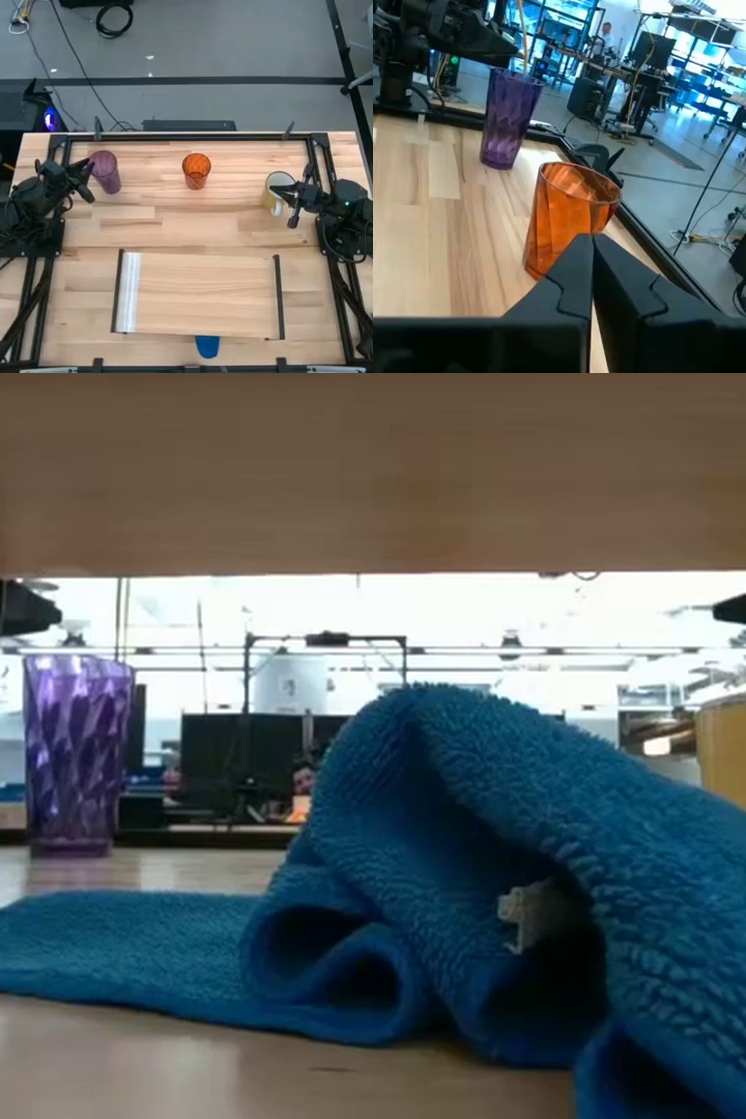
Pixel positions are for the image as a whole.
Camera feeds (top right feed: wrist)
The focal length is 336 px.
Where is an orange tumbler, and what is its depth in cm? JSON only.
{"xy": [568, 220], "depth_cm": 32.0}
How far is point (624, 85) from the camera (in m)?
4.370
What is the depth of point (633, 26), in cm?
442.6
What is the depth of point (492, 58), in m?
0.542
